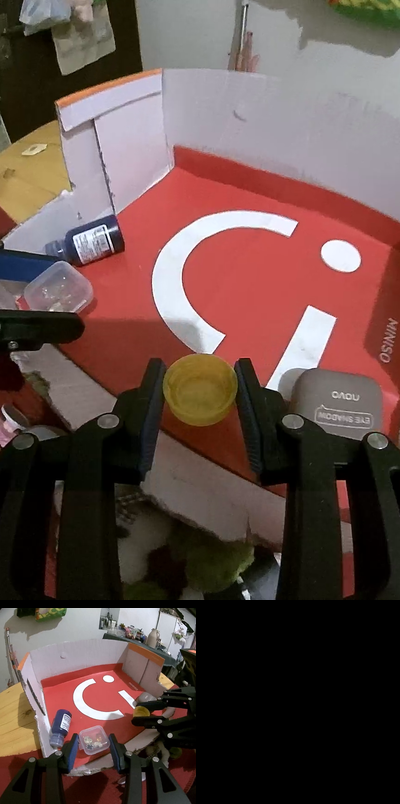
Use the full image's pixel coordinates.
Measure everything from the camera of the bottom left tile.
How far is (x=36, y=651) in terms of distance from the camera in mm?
133

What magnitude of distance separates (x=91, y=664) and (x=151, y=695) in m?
0.174

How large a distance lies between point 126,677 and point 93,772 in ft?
0.886

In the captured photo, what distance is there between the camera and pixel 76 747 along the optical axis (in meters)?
0.100

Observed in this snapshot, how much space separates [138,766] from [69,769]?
2.27 inches

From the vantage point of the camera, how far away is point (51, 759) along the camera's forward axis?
0.201 feet

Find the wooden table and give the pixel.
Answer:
(3, 716)

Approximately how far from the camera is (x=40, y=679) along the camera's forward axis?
0.181 m

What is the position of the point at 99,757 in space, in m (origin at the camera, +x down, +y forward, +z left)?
(0.075, 0.121, -0.002)

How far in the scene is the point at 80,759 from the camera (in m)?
0.115

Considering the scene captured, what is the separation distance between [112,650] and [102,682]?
0.344 ft

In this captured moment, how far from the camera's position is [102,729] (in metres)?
0.122

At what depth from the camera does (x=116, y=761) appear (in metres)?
0.072

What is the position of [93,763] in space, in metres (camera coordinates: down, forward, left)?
(0.076, 0.105, 0.005)

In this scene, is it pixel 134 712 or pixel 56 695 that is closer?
pixel 134 712

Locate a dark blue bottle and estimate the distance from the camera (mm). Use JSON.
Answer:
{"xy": [61, 725], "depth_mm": 121}

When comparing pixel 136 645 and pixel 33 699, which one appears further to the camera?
pixel 136 645

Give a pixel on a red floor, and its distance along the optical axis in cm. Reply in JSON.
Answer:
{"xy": [63, 698], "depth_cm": 19.2}

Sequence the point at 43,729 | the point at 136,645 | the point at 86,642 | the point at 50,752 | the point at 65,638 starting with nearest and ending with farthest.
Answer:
the point at 50,752, the point at 43,729, the point at 86,642, the point at 136,645, the point at 65,638

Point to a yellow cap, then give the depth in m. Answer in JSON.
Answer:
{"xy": [141, 711], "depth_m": 0.152}

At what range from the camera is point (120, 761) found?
0.068 meters

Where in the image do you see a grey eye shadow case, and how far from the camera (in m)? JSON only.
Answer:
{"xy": [146, 697], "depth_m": 0.191}

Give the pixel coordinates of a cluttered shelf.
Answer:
(138, 636)
